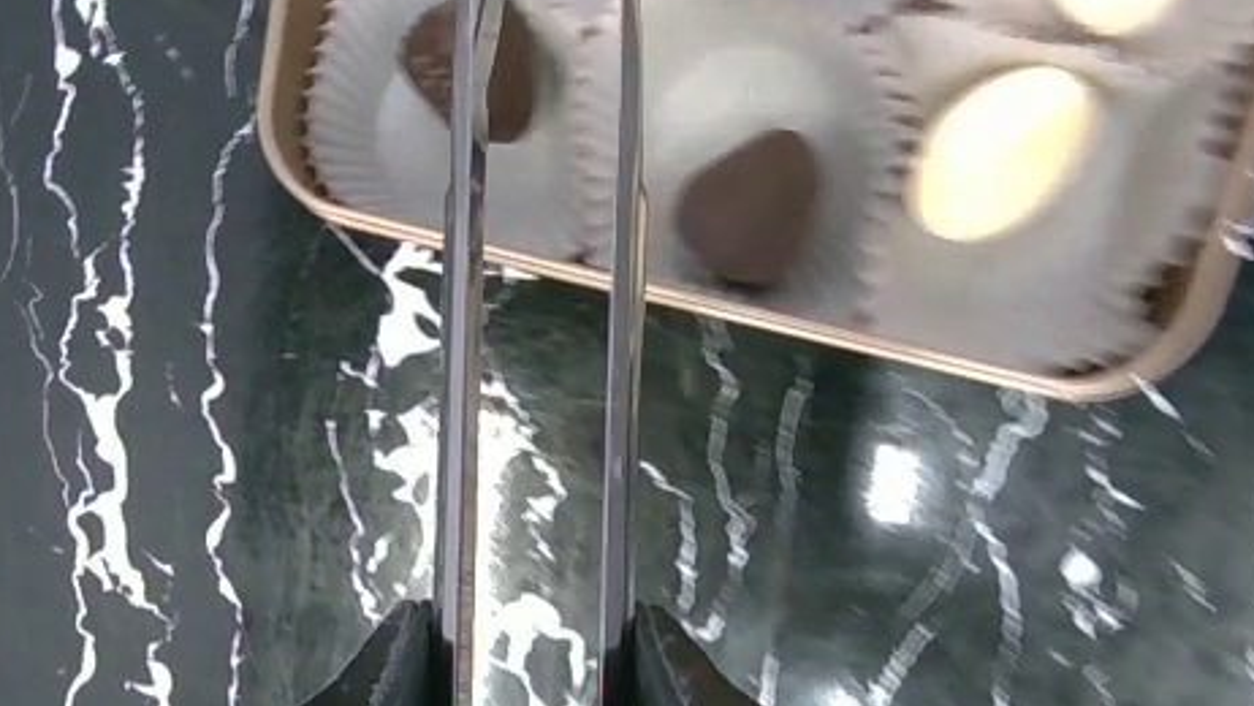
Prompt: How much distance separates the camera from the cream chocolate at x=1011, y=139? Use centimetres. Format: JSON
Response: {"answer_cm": 21.7}

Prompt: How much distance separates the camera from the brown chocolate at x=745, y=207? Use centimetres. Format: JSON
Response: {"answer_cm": 23.2}

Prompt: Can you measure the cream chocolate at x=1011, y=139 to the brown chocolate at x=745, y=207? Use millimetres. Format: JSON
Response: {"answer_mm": 55}

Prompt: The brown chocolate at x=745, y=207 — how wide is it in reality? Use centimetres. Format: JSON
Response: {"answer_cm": 3.1}

